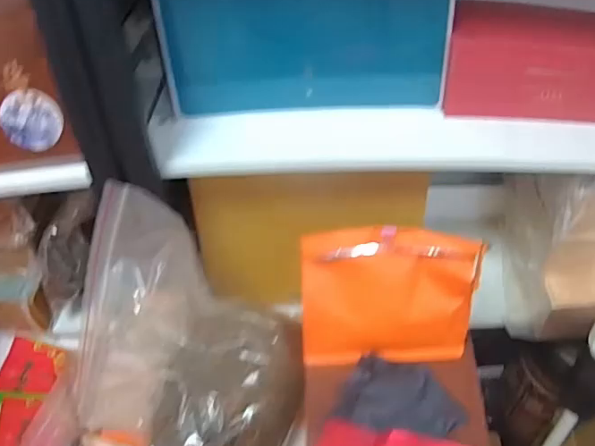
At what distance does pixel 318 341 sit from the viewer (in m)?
0.62

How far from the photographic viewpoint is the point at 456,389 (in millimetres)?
598

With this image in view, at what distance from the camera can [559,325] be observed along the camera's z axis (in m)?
0.78

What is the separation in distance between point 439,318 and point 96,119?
439mm

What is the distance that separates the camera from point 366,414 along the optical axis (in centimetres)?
56.6

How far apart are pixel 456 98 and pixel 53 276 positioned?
0.66m

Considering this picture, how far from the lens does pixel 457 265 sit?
1.895 ft

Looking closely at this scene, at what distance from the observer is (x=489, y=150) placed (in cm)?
66.8

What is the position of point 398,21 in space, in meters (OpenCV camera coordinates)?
(0.124, -0.252, 0.642)

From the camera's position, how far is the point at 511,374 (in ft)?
4.00

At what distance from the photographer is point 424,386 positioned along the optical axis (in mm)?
597

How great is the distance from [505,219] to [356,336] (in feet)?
1.48

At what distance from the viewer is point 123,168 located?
60.3 cm

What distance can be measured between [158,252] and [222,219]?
166 mm

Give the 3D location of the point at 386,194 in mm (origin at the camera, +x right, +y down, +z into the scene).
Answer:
(123, -41, 753)

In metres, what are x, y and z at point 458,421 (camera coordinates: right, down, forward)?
(0.182, 0.221, 0.569)
